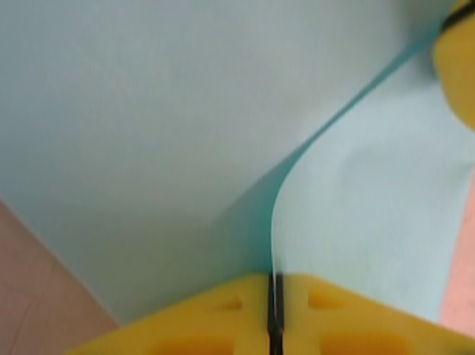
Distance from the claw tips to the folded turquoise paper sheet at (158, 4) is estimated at 5.5 cm.
